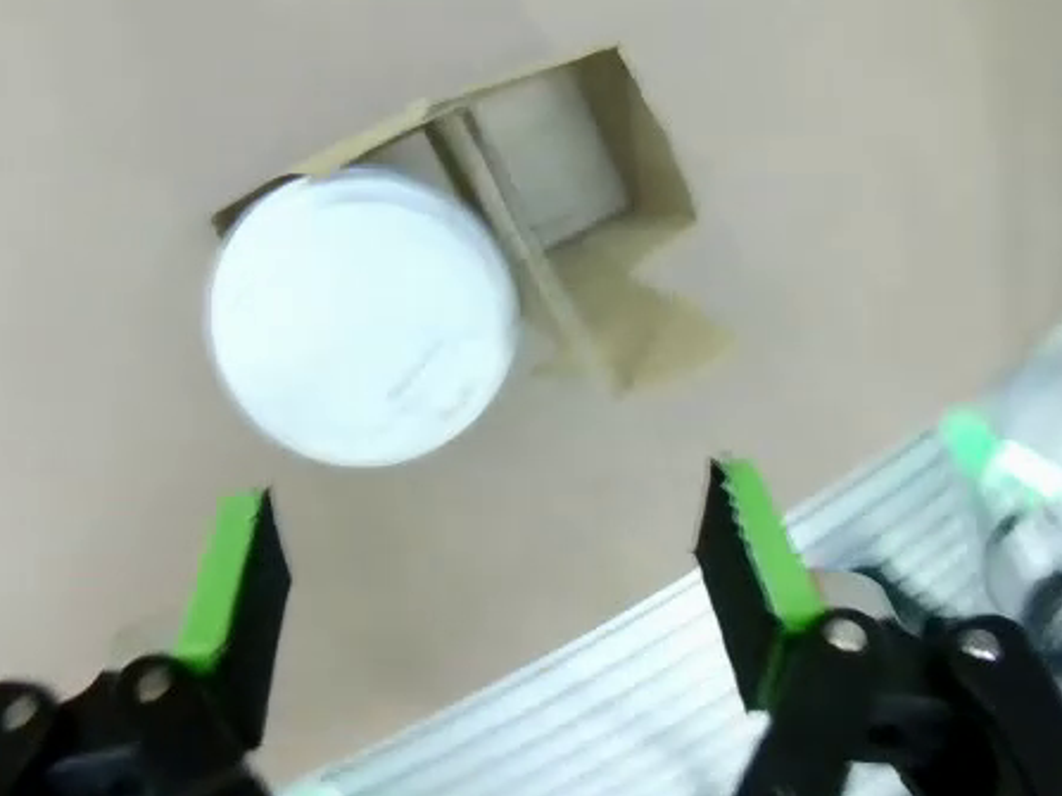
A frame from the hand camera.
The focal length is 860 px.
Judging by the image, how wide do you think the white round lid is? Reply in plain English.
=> To fit around the white round lid, the fingers should spread 3.6 inches.
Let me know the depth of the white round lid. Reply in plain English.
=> The white round lid has a depth from the camera of 9.9 inches.
